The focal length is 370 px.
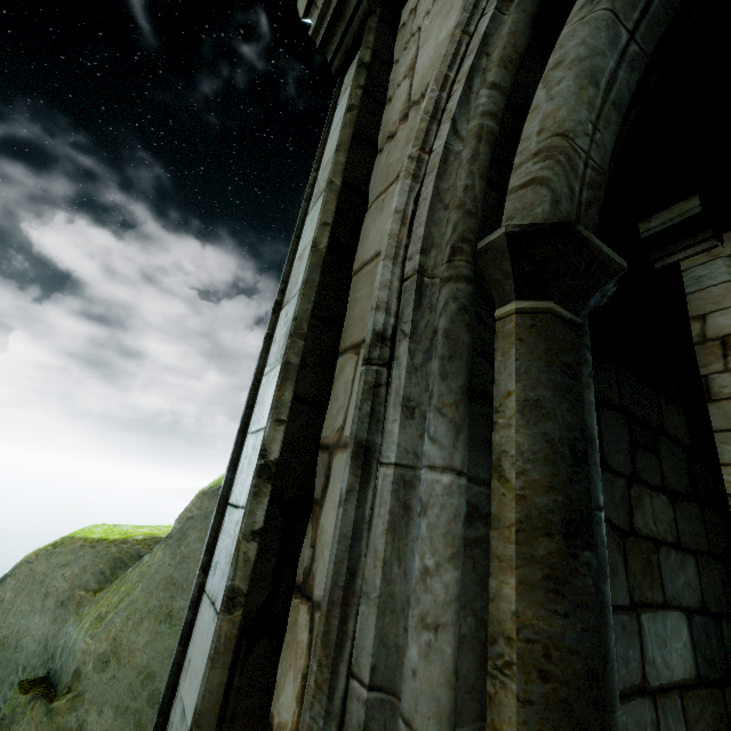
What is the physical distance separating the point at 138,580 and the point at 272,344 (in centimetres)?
266

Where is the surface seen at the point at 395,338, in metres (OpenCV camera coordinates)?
(0.08, -0.07, 1.01)

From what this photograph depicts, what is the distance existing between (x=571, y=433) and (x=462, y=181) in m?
0.72

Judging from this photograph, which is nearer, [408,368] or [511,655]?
[511,655]

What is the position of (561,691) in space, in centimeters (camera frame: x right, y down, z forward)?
(34, 57, 64)

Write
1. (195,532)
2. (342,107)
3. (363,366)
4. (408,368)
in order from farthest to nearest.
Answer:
(195,532) → (342,107) → (363,366) → (408,368)

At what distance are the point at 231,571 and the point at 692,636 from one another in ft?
9.14

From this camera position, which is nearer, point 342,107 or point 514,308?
point 514,308

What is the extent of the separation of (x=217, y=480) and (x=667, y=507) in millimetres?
3606

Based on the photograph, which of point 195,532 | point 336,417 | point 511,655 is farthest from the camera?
point 195,532

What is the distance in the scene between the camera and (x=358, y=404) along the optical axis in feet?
3.13

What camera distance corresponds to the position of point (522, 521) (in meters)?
0.75

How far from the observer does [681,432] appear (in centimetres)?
279

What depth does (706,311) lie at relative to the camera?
3.44 metres

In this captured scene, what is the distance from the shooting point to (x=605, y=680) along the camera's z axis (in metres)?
0.82

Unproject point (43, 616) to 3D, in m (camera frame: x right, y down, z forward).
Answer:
(-2.98, 2.33, 3.39)

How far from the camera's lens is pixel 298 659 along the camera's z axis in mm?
959

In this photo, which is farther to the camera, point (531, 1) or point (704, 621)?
point (704, 621)

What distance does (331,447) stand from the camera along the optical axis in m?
1.19

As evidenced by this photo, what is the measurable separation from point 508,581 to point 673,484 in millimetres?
2593

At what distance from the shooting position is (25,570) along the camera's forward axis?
3670 mm

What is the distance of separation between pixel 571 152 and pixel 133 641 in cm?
391

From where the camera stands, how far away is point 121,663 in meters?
2.66
